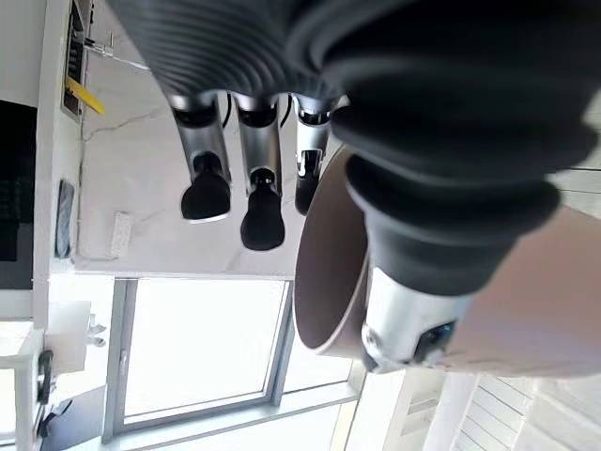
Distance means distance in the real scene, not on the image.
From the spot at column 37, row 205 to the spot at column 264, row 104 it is 40.8 in.
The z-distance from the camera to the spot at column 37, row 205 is 32.7 in.
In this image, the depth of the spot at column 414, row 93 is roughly 1.9 in.
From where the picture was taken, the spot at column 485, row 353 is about 4.3 in away.
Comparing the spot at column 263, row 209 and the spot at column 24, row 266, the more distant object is the spot at column 24, row 266.
